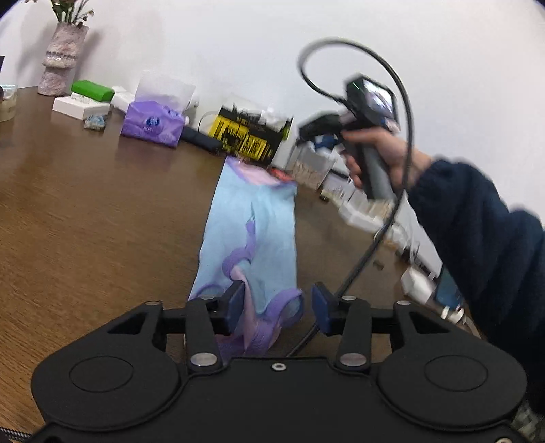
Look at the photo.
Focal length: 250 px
Q1. Going by depth from the camera, is point 170,171 the nearer one relative to point 88,178? (Y/N)
A1. N

Q2. Which of these two is further from the camera: point 448,90, point 338,375?
A2. Point 448,90

Q3. Range to point 334,264 (cm)?
A3. 37.5 cm

